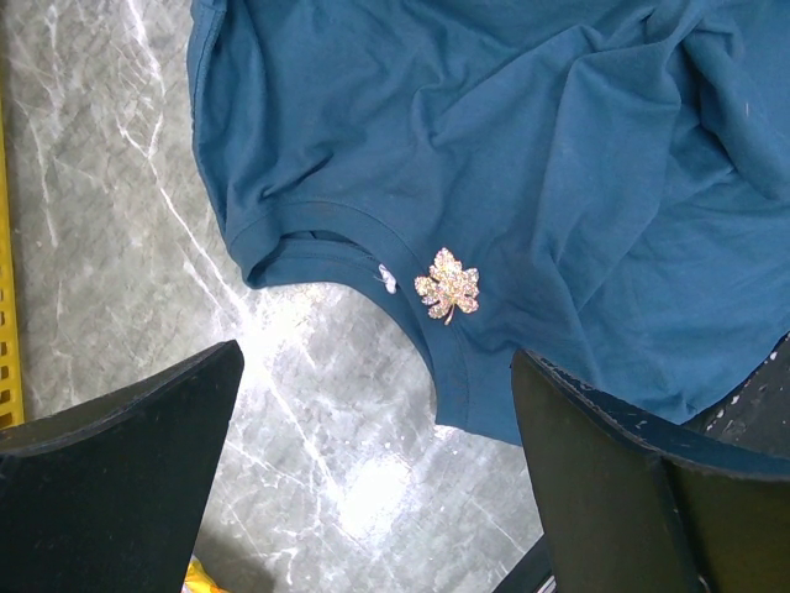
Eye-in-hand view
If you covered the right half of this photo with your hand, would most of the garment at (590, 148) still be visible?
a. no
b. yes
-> a
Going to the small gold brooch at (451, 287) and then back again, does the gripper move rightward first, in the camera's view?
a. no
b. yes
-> b
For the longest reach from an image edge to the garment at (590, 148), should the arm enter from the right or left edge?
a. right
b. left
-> b
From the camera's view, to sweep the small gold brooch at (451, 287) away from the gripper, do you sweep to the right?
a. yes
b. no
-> a
